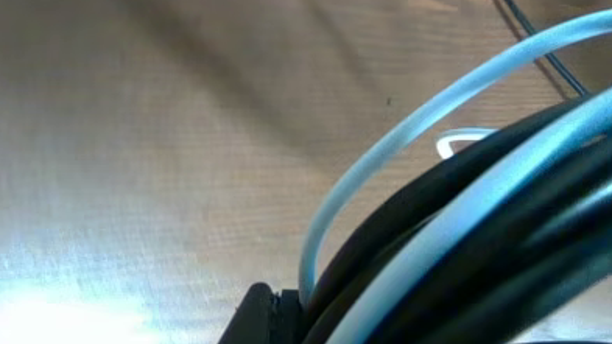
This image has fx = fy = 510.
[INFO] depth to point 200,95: 23.4 cm
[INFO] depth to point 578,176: 6.0 cm
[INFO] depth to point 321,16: 26.0 cm
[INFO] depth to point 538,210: 6.0 cm
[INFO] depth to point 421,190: 7.4 cm
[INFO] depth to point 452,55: 30.1 cm
